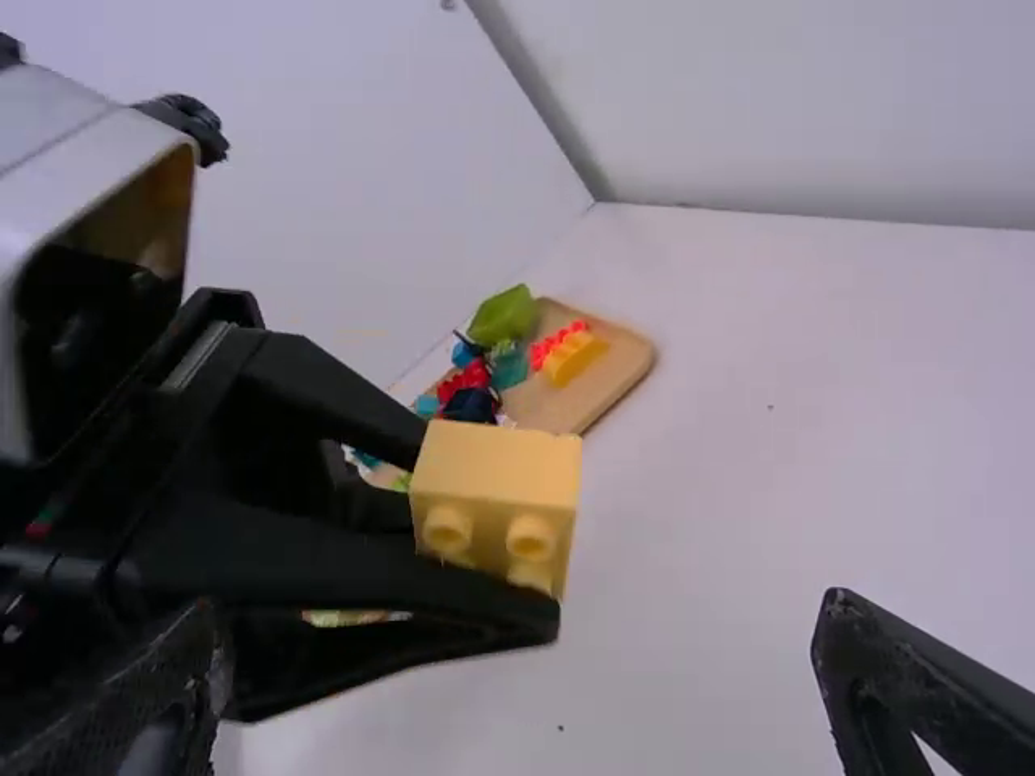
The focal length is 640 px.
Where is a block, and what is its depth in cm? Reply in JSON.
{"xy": [494, 492], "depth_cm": 12.0}
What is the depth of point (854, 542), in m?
0.306
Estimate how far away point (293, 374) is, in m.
0.139
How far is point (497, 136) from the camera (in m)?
0.800
